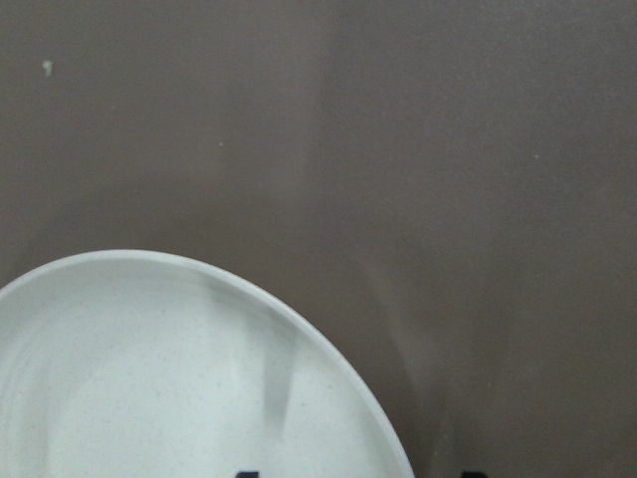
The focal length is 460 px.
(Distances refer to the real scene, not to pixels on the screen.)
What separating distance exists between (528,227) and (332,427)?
0.09m

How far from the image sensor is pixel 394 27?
0.494 ft

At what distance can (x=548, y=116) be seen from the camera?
5.58 inches

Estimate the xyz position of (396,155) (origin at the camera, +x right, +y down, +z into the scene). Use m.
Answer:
(0.026, -0.027, 0.154)

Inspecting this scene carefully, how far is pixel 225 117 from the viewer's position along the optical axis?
0.549 ft

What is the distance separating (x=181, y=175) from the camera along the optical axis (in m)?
0.17

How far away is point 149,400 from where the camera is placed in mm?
172

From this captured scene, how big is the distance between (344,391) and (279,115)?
97 mm

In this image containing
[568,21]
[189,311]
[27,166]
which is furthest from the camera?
[27,166]

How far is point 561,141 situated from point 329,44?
0.08 m

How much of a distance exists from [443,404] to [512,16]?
127 millimetres

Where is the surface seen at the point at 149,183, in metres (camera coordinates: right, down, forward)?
(-0.065, -0.021, 0.177)

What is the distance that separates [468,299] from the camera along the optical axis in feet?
0.50

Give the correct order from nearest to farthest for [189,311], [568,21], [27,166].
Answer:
1. [568,21]
2. [189,311]
3. [27,166]

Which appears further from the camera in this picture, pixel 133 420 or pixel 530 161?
pixel 133 420

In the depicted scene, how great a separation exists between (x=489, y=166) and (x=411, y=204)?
2.7cm

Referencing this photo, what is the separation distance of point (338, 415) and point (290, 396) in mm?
18

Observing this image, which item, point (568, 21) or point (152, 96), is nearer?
point (568, 21)

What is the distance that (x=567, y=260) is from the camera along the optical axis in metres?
0.14

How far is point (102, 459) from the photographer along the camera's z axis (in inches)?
7.07

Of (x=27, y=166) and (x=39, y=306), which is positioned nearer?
(x=39, y=306)

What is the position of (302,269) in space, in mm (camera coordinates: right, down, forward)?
(-6, 11, 165)

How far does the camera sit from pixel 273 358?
0.518 feet
